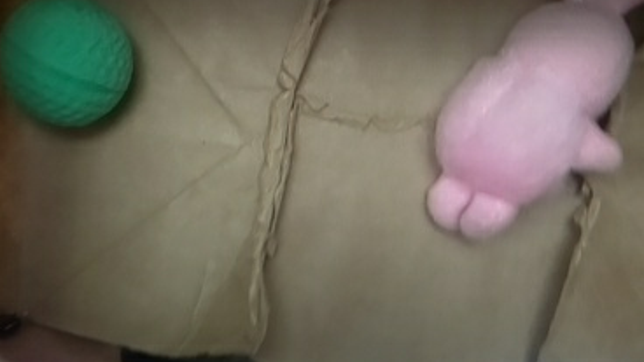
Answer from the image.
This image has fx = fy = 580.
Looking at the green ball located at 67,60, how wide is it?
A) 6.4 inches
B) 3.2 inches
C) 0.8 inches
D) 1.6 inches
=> D
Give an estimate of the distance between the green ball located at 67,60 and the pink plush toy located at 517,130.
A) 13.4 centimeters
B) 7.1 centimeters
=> A
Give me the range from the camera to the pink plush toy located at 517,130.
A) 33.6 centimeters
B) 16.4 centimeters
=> B
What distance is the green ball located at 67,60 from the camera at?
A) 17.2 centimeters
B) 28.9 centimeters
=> A
